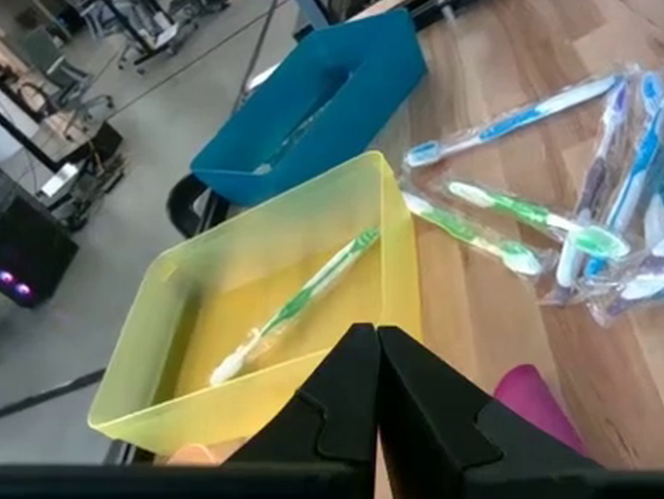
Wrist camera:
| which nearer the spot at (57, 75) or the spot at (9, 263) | The spot at (9, 263) |
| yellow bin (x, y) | (164, 353) |
